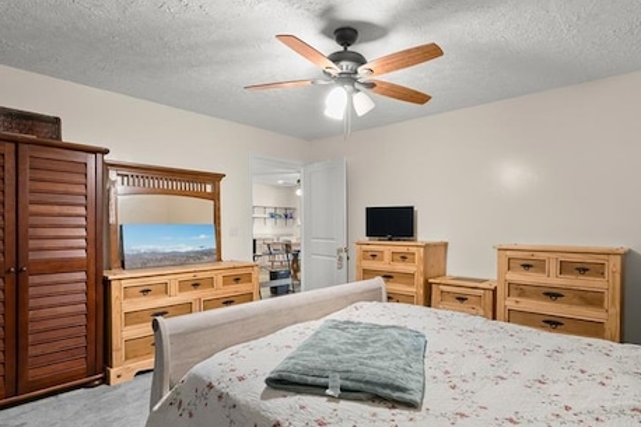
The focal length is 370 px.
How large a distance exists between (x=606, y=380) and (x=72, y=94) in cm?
399

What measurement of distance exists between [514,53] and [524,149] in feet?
3.72

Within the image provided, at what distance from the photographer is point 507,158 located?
3.55m

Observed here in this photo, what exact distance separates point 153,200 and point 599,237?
13.2ft

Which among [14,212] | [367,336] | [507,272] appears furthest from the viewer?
[507,272]

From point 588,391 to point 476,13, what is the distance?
1.94m

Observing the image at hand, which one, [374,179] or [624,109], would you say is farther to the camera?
[374,179]

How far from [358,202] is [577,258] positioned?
8.13ft

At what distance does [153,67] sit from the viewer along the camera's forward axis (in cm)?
290

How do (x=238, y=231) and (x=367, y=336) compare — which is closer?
(x=367, y=336)

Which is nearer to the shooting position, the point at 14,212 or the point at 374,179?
the point at 14,212

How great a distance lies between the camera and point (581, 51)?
2533 millimetres

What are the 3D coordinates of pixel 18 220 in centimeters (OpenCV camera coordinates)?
(-203, 5, 257)

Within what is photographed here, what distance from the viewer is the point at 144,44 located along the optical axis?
2.53 m

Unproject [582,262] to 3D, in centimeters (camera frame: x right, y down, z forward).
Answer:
(203, 38, 278)

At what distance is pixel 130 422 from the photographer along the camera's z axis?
92.0 inches

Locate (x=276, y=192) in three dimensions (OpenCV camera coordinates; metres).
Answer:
(-1.14, -0.53, 9.77)

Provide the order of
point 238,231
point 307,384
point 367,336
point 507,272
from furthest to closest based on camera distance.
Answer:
point 238,231 → point 507,272 → point 367,336 → point 307,384

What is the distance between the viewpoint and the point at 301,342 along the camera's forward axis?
166 centimetres

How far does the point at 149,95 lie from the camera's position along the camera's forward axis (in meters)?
3.53

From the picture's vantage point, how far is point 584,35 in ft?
7.61

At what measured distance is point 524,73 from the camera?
292 cm

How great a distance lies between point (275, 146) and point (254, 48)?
2.32m
